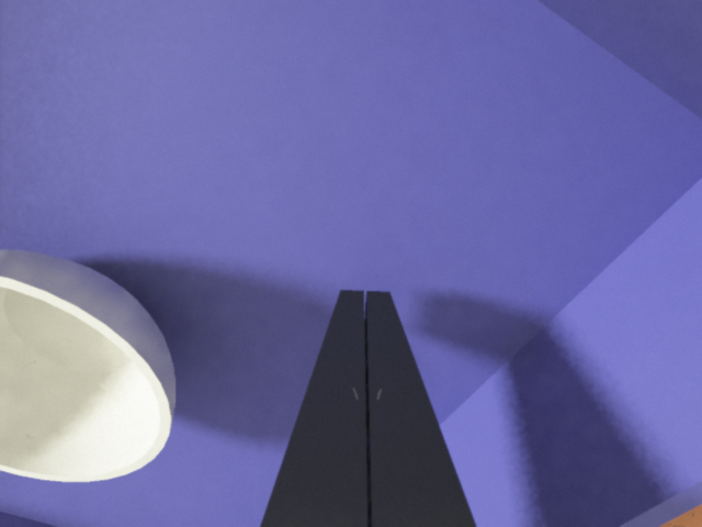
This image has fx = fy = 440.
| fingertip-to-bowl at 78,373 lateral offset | 10.1 cm left |
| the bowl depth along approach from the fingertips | 0.7 cm |
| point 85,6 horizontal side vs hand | left |
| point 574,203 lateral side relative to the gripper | right |
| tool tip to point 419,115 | 5.6 cm |
